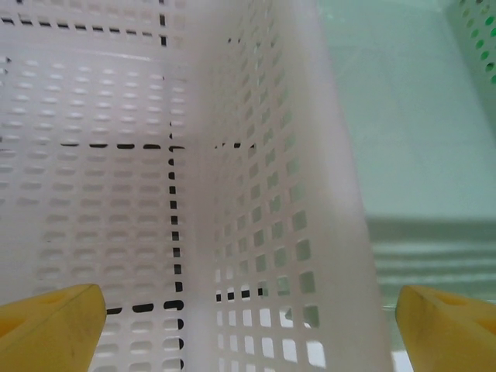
Are my finger tips less than 1.9 centimeters off from the white basket at pixel [294, 194]? Answer: no
